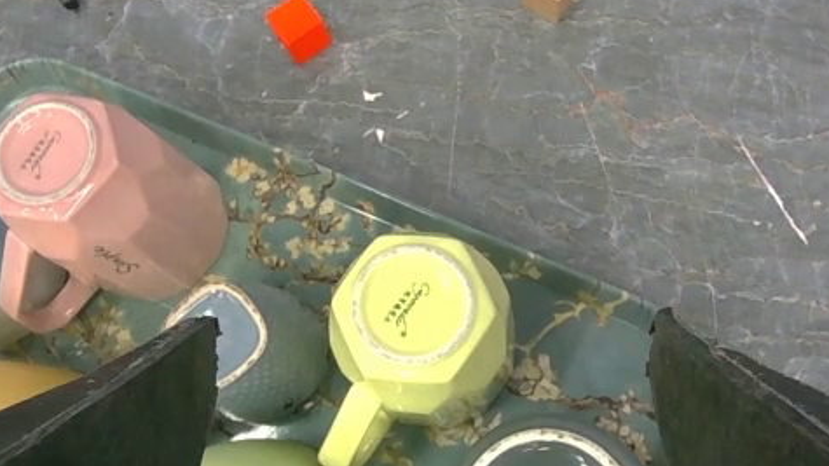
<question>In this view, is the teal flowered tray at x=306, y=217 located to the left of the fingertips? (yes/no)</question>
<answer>Yes.</answer>
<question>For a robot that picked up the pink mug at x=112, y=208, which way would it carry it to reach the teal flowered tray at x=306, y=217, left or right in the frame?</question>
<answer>right</answer>
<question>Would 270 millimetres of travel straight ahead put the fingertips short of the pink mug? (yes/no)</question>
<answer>No.</answer>
